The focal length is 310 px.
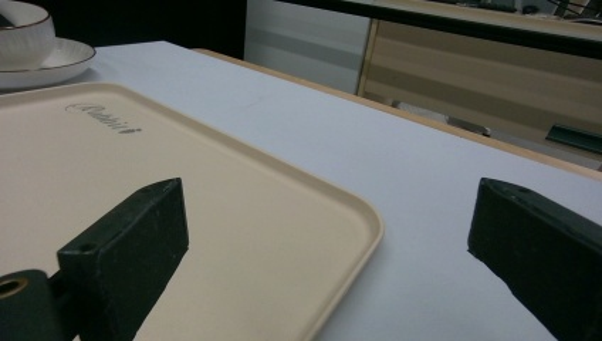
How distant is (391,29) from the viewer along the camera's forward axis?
1305mm

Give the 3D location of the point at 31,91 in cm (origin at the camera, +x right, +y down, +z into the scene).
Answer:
(-28.1, -8.2, 32.0)

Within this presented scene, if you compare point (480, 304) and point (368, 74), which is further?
point (368, 74)

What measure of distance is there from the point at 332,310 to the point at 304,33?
1.57 meters

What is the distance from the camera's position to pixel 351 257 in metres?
0.19

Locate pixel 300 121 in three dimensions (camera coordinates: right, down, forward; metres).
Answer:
(0.000, -0.057, 0.366)

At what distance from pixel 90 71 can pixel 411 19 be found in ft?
3.11

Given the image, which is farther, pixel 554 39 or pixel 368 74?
pixel 368 74

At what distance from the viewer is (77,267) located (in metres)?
0.06

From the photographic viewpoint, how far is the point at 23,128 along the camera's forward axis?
0.909 feet

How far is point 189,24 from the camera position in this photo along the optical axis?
1186 millimetres

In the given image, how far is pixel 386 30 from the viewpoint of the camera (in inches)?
51.90

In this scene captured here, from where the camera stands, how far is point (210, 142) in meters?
0.29

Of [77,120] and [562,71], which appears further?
[562,71]

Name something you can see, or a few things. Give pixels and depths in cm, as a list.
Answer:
- tray [215,192]: 23.1 cm
- bowl [23,31]: 33.2 cm

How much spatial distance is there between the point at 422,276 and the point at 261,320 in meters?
0.10

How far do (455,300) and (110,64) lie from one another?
53.9 centimetres

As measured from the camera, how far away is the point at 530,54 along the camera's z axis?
1.07 m
